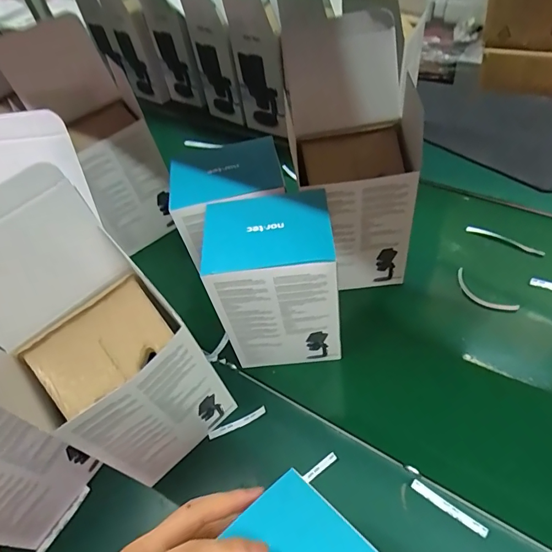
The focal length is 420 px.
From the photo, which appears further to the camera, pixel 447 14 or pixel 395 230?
pixel 447 14

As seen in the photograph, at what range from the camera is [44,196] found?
0.389 m

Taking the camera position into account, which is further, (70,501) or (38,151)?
(70,501)

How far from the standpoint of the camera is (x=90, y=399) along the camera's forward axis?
0.400 meters

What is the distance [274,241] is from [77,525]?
0.449 meters

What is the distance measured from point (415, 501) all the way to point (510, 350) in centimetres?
127.0

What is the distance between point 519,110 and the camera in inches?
35.28

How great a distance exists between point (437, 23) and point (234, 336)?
1.327 metres

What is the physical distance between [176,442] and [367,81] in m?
0.538

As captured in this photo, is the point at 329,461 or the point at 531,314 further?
the point at 531,314

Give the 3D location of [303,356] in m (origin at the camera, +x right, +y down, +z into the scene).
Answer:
(0.040, 0.117, 0.613)

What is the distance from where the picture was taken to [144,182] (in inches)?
29.65

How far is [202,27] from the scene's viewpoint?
915 millimetres

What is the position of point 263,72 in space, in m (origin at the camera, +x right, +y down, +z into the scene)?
(-0.026, -0.425, 0.885)

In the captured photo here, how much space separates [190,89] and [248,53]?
0.322 metres

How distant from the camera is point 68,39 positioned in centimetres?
60.4

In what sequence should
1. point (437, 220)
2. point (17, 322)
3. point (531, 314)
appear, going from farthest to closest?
point (531, 314) → point (437, 220) → point (17, 322)

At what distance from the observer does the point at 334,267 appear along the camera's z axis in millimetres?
455

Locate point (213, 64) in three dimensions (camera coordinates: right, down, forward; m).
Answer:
(-0.142, -0.480, 0.959)

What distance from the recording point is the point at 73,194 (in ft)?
1.338

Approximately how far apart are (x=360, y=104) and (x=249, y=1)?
13.43 inches

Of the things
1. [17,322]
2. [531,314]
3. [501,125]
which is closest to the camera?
[17,322]

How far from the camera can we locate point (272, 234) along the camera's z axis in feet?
1.578
